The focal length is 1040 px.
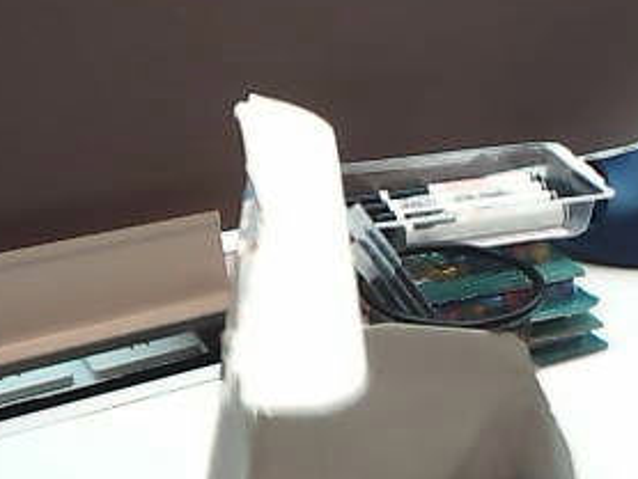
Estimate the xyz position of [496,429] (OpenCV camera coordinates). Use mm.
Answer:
(51, 55, 295)

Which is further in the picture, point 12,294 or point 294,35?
point 294,35

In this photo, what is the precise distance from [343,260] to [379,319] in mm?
320

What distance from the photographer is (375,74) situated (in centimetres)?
75.4

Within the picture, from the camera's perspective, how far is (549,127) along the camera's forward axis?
0.847 metres

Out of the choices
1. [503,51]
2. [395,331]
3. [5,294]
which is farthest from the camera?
[503,51]

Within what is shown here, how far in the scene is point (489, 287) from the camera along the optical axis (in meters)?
0.621

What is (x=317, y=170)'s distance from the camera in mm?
220

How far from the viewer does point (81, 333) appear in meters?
0.674

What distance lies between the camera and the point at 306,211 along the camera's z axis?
0.667 ft

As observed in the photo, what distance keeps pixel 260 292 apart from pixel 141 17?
51.8cm

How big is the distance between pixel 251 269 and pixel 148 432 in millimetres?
403

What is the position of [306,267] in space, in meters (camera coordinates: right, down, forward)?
(-0.002, 0.005, 0.187)

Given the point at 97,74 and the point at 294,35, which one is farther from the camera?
the point at 294,35

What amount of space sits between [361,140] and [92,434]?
0.312m

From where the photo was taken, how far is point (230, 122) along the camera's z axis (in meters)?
0.719

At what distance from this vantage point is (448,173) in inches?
27.55

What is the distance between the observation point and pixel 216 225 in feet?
2.324

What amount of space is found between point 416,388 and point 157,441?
300 millimetres

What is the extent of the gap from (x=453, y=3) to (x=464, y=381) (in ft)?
1.697

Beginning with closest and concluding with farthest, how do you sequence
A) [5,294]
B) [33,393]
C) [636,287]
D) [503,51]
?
[33,393], [5,294], [636,287], [503,51]

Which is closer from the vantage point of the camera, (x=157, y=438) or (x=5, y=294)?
(x=157, y=438)

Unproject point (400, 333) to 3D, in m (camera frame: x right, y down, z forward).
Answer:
(0.022, 0.026, 0.282)
